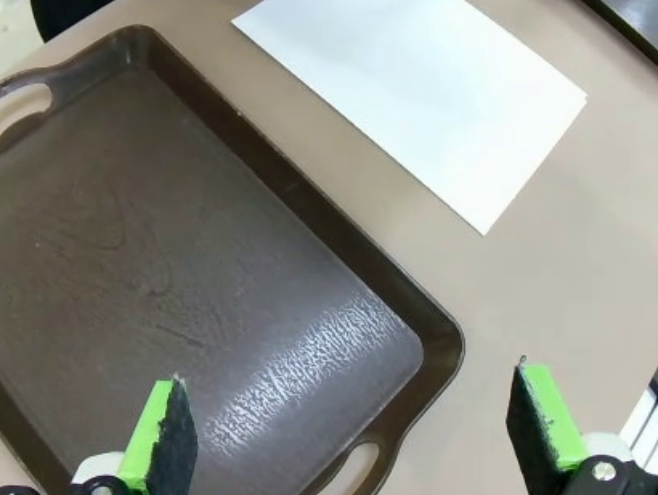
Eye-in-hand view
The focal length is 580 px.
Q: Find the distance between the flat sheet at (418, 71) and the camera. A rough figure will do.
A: 524 millimetres.
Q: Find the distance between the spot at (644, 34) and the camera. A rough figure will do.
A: 572 millimetres.
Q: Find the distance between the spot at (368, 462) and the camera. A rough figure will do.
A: 378 millimetres.
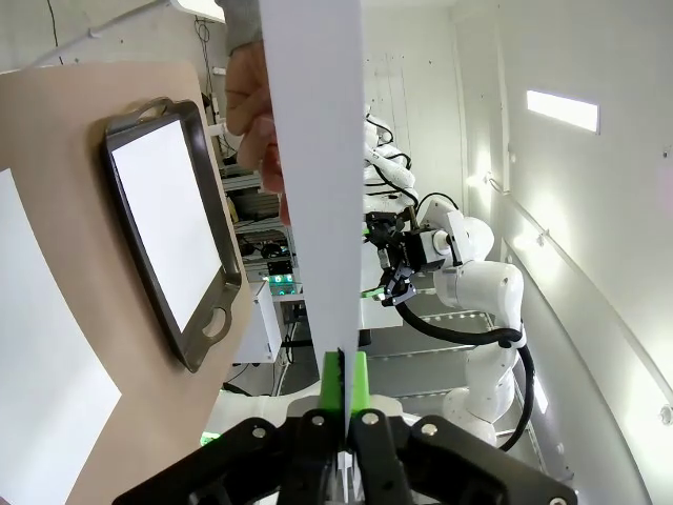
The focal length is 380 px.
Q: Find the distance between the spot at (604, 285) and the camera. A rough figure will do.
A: 2186 millimetres.
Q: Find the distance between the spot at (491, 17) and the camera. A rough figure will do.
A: 3094 millimetres.
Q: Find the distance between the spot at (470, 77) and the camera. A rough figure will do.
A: 3996 millimetres.
